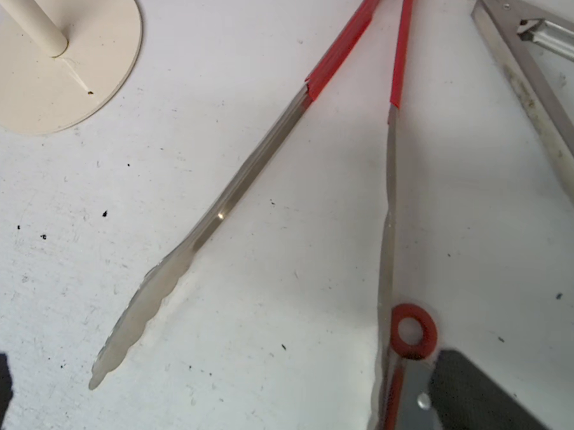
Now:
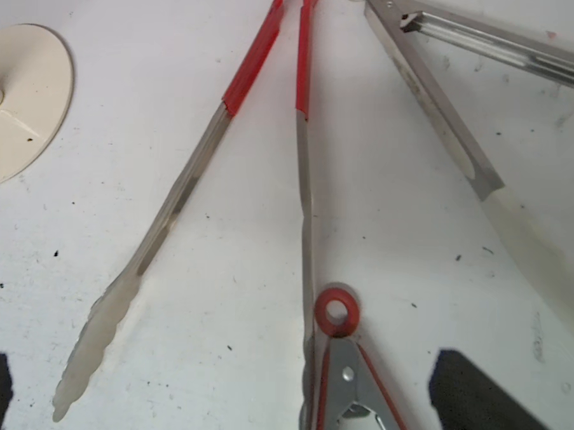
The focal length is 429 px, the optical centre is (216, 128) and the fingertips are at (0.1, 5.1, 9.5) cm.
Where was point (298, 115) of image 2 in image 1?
[392, 111]
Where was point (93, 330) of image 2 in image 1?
[140, 304]
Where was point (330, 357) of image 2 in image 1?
[403, 379]
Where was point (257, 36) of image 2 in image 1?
[350, 22]
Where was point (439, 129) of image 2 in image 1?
[552, 151]
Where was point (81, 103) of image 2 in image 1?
[147, 63]
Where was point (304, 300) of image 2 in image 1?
[379, 311]
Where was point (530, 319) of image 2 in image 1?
out of view
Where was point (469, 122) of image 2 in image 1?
out of view
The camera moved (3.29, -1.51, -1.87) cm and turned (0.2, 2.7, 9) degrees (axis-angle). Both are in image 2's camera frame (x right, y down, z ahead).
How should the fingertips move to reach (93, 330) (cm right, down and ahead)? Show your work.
Same point in image 1: (140, 304)
Lens distortion: small
Without the rotation = (140, 304) rotated by (-0.2, -2.7, -9) degrees = (148, 319)
Parallax in x = 148 - 93 = 55 px
Pixels from centre = 148 - 216 = -68 px
Depth = (focal length * move right - pixels from centre * move ahead) / parallax = (429 * 3.29 - (-68) * (-1.87)) / 55 = (1411.41 - 127.16) / 55 = 1284.25 / 55 = 23.4 cm
Right of the camera ≈ -6.7 cm
Down from the camera ≈ 10.3 cm
From the fingertips = (right, down, depth) - fingertips = (-6.7, 10.3, 23.4) - (0.1, 5.1, 9.5) = (-6.8, 5.2, 13.9) cm
Between the fingers? no
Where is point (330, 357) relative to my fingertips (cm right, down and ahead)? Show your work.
Same point in image 1: (403, 379)
Lens distortion: small
Without the rotation = (403, 379) rotated by (-0.2, -2.7, -9) degrees = (416, 345)
Parallax in x = 416 - 330 = 86 px
Pixels from centre = 416 - 216 = 200 px
Depth = (focal length * move right - pixels from centre * move ahead) / parallax = (429 * 3.29 - 200 * (-1.87)) / 86 = (1411.41 - (-374)) / 86 = 1785.41 / 86 = 20.8 cm
Right of the camera ≈ 5.5 cm
Down from the camera ≈ 10.5 cm
From the fingertips = (right, down, depth) - fingertips = (5.5, 10.5, 20.8) - (0.1, 5.1, 9.5) = (5.4, 5.4, 11.3) cm
Between the fingers? no
